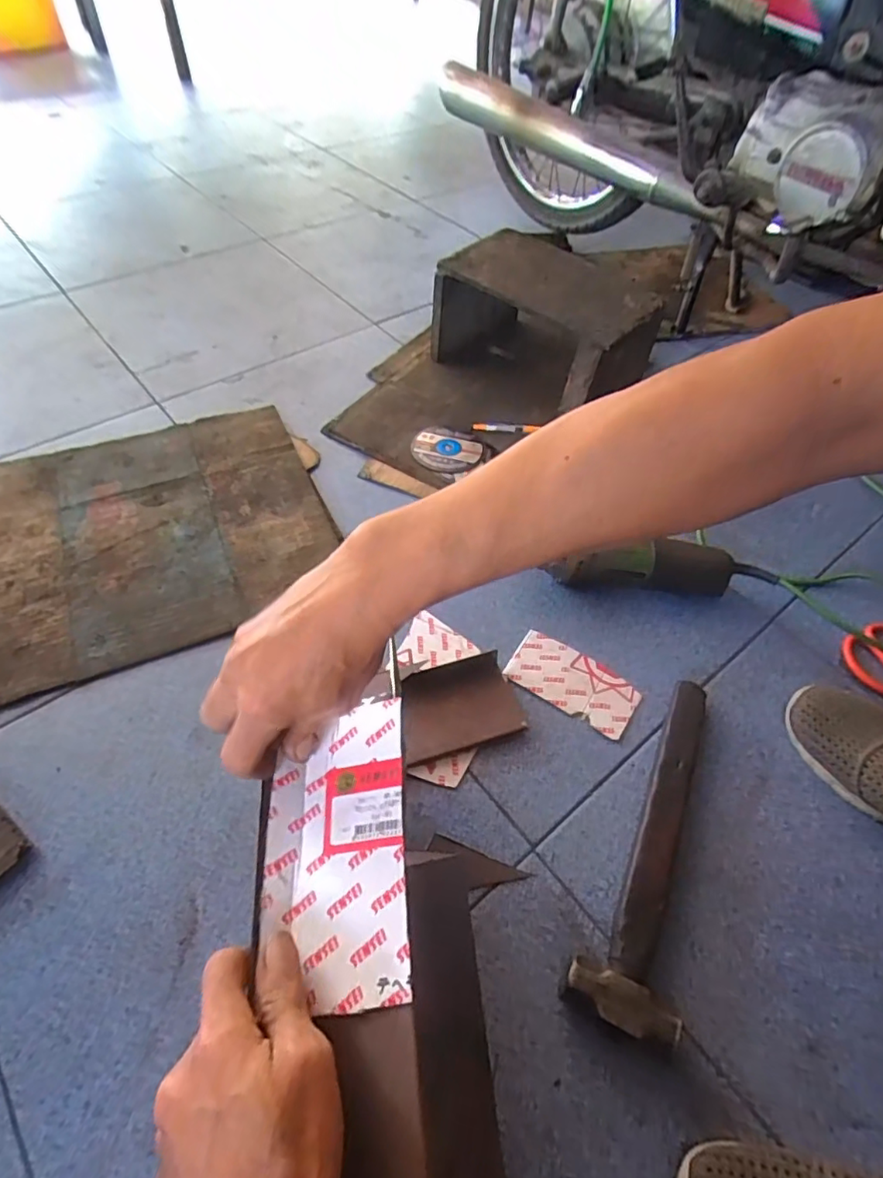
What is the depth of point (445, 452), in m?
0.810
